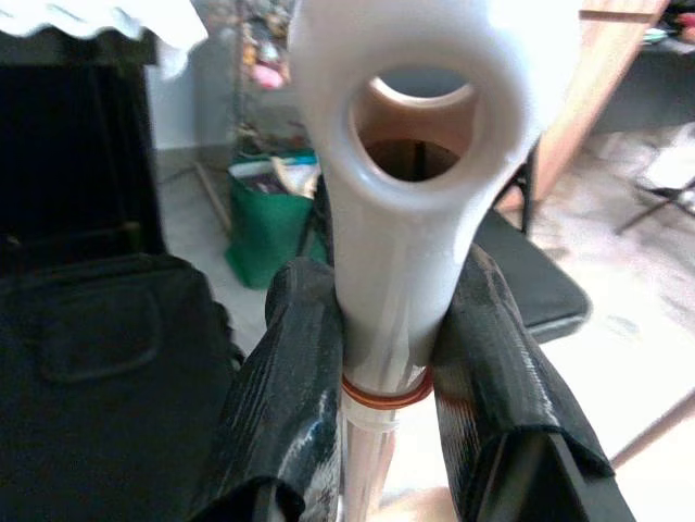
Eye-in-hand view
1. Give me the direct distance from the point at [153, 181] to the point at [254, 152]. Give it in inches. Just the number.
12.7
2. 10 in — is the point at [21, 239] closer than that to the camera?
no
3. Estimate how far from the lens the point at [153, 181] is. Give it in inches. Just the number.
31.5
